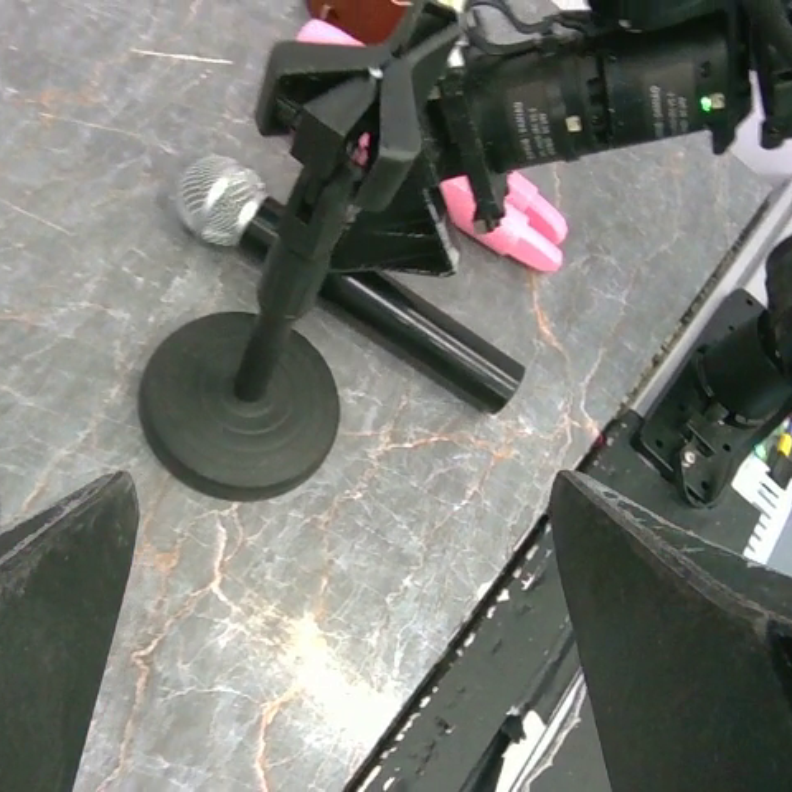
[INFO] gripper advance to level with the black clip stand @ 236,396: 6.3 inches
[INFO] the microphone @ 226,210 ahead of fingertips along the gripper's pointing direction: 11.0 inches
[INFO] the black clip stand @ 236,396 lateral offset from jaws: 2.3 inches left
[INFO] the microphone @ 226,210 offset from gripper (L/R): 2.8 inches left
